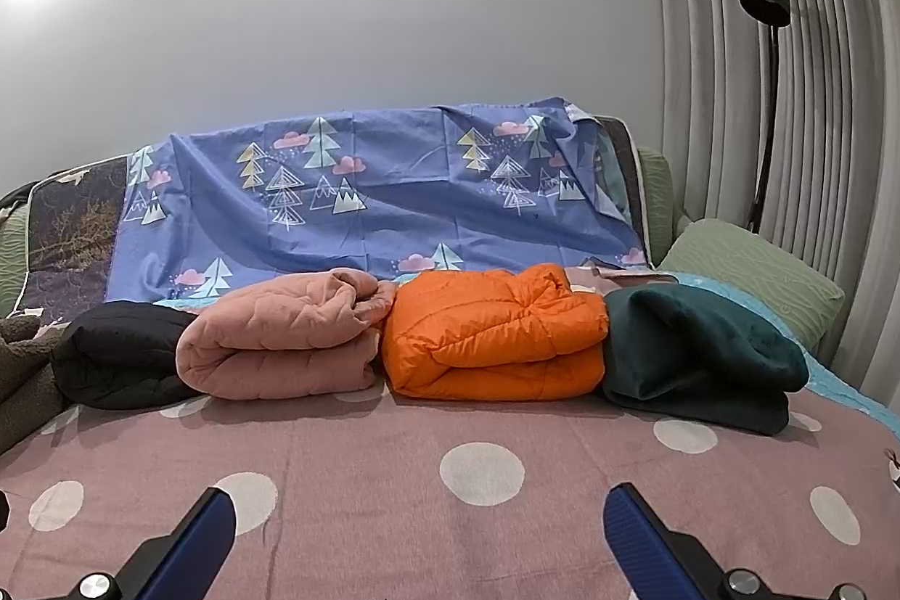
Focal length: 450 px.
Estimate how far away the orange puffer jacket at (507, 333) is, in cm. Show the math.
Real size: about 23.7 cm
Edges: (382, 337), (607, 330)
Size in the image = sqrt((607 - 382)^2 + (337 - 330)^2) = 225 px
Depth = focal length * real size / size in the image = 450 * 23.7 / 225 = 47.4 cm
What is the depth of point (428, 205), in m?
1.114
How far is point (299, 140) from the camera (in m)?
1.086
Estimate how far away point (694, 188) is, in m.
1.224
